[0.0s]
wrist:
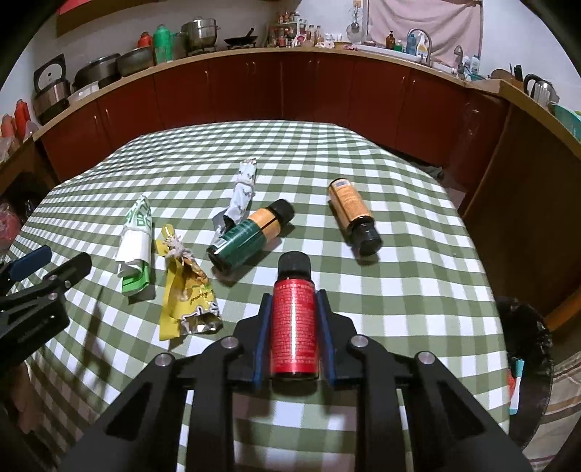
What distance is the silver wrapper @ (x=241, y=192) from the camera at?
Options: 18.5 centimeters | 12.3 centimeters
18.5 centimeters
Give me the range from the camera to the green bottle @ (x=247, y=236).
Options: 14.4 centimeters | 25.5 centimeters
14.4 centimeters
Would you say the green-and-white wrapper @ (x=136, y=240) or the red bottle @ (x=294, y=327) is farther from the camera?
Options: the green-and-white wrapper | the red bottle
the green-and-white wrapper
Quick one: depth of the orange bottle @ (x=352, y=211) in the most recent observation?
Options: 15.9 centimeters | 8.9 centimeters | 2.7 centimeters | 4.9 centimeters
15.9 centimeters
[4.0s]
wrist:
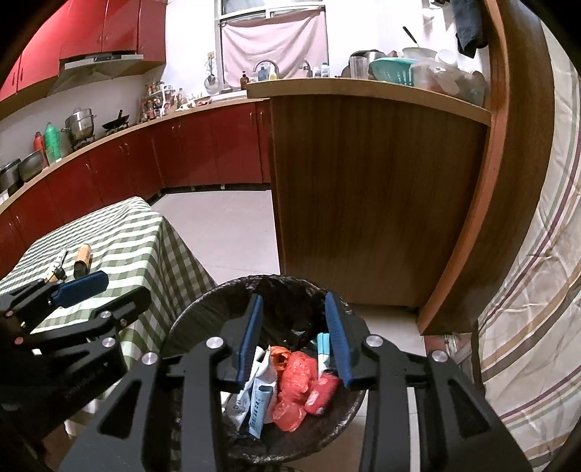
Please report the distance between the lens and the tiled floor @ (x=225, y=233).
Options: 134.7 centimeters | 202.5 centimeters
134.7 centimeters
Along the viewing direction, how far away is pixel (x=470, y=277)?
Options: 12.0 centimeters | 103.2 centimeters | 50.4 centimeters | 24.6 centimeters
50.4 centimeters
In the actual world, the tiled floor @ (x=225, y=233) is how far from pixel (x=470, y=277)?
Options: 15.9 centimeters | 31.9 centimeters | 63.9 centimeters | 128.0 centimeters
128.0 centimeters
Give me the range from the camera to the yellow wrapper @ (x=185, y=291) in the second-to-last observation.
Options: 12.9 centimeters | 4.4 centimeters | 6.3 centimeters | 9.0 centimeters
12.9 centimeters
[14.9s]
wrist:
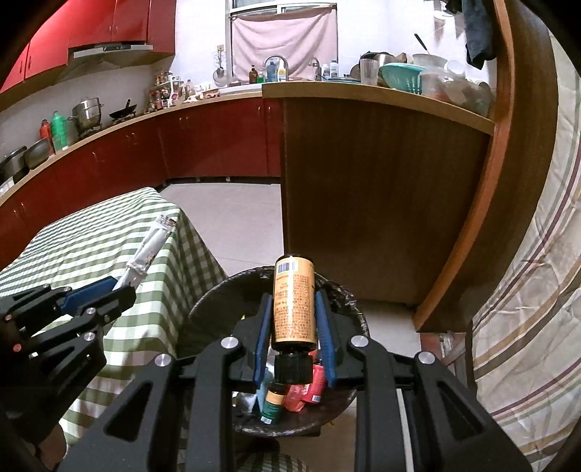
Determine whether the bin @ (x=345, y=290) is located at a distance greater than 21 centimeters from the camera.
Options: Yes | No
Yes
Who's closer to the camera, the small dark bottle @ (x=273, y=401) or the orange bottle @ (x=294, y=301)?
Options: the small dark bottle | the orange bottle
the orange bottle
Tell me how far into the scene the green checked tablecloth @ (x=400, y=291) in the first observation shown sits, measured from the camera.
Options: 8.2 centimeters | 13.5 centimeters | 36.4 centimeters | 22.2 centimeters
13.5 centimeters
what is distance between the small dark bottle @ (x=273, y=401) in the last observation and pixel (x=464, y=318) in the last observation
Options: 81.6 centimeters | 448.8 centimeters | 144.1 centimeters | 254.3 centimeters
81.6 centimeters
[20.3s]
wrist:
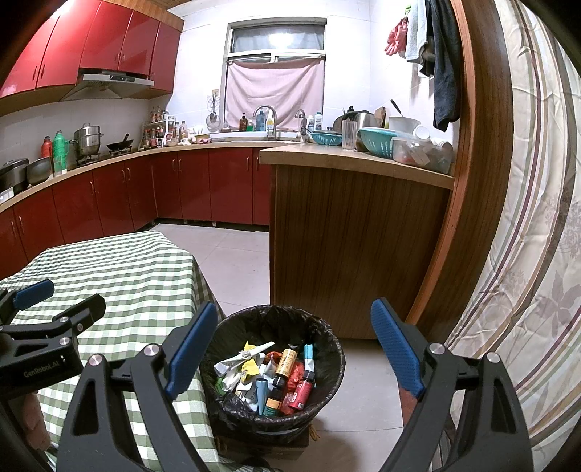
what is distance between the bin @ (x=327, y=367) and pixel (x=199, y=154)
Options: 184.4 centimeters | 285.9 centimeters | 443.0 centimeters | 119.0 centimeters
184.4 centimeters
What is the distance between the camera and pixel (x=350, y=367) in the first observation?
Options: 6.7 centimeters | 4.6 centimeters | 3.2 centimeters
6.7 centimeters
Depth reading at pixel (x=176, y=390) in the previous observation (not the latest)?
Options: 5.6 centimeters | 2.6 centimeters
5.6 centimeters
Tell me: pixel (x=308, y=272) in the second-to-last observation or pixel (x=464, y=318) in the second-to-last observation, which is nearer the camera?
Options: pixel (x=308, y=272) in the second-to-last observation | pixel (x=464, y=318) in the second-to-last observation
pixel (x=308, y=272) in the second-to-last observation
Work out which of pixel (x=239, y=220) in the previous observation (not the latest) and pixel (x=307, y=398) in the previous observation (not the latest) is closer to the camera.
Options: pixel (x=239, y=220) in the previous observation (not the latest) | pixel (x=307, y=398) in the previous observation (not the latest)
pixel (x=307, y=398) in the previous observation (not the latest)
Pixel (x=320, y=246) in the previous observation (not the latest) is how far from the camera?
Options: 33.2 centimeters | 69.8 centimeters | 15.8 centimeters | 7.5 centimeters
69.8 centimeters
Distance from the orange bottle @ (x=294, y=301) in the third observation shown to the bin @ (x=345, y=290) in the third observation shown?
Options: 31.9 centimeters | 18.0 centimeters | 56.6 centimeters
18.0 centimeters
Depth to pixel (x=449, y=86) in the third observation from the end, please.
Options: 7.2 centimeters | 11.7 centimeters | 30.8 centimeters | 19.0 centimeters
30.8 centimeters
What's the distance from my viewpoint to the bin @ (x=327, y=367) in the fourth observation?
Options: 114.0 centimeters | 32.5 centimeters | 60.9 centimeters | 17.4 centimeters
32.5 centimeters
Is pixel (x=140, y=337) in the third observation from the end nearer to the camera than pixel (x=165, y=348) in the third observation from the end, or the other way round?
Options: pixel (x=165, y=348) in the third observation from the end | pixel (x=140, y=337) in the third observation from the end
pixel (x=140, y=337) in the third observation from the end
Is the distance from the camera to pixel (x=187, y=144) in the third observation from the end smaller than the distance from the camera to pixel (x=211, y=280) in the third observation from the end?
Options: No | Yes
No
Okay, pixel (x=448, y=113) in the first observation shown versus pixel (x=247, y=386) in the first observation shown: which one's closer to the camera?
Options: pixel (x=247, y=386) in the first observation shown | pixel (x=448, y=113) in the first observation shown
pixel (x=247, y=386) in the first observation shown
